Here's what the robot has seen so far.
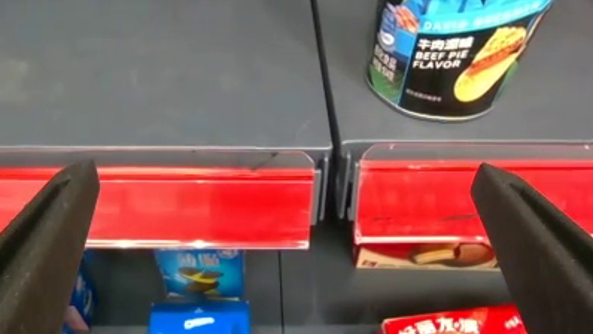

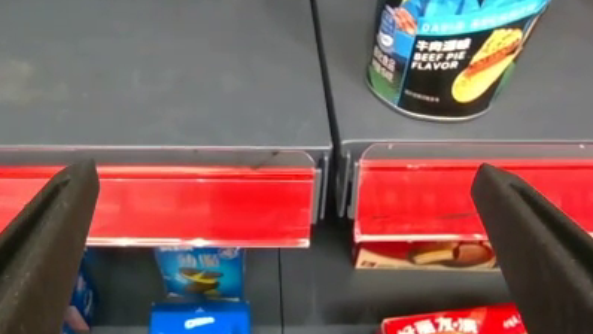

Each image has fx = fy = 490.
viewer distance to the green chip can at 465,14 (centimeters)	20.7
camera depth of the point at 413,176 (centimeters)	23.5
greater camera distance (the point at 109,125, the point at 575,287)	point at 109,125
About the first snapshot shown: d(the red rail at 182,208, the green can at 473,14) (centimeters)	14.9
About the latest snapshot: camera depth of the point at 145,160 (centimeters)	22.4
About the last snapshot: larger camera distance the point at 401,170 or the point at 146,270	point at 146,270
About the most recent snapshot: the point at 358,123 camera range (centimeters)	24.2
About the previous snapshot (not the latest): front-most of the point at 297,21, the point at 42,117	point at 42,117
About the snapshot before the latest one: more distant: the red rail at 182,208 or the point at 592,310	red rail at 182,208
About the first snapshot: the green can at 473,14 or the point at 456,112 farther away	point at 456,112
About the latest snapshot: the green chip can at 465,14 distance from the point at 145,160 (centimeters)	15.2
